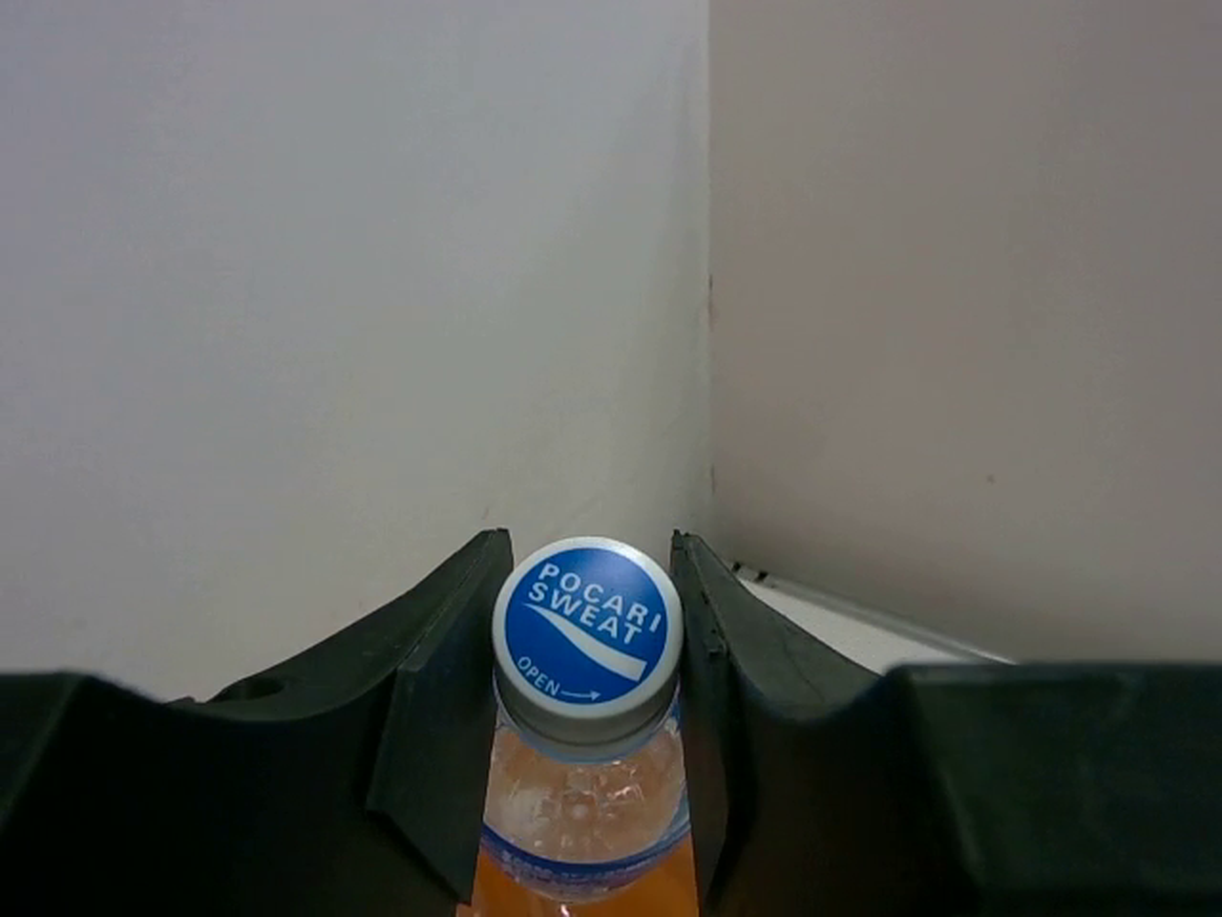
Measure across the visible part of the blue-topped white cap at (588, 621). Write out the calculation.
Actual span ≈ 3.3 cm
Edges: (588, 537), (588, 751)
Apparent span = 751 − 537 = 214 px
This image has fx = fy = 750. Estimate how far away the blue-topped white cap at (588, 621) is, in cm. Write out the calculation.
Distance = focal length × actual span ÷ apparent span = 750 × 3.3 ÷ 214 = 11.6 cm
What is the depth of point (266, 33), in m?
0.328
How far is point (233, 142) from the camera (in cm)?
32.6
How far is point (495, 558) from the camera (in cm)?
13.5
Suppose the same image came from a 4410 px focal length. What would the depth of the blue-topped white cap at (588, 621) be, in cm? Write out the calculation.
Distance = focal length × actual span ÷ apparent span = 4410 × 3.3 ÷ 214 = 68.0 cm
